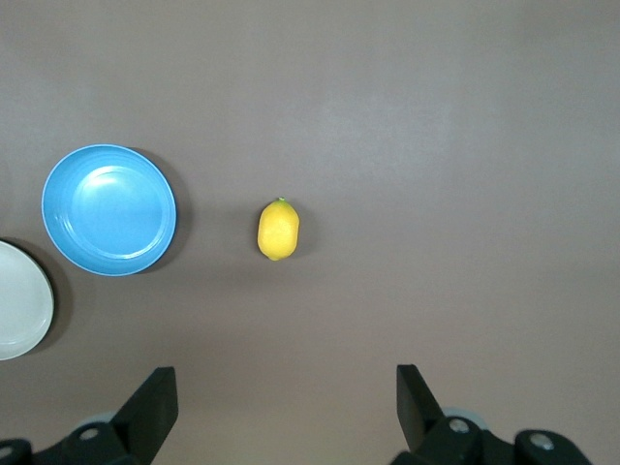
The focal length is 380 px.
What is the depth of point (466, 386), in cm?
64.2
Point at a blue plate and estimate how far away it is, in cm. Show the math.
Position in the image: (108, 208)
Opposite edges: (60, 161), (157, 258)
Apparent size = √((157 − 60)² + (258 − 161)²) = 137 px
Actual size ≈ 19.8 cm
Depth = focal length × actual size ÷ apparent size = 380 × 19.8 ÷ 137 = 54.9 cm
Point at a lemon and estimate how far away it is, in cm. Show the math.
Position in the image: (278, 225)
Opposite edges: (275, 260), (281, 197)
Apparent size = √((281 − 275)² + (260 − 197)²) = 63 px
Actual size ≈ 9.2 cm
Depth = focal length × actual size ÷ apparent size = 380 × 9.2 ÷ 63 = 55.5 cm
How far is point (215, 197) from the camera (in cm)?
58.0
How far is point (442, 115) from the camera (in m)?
0.567
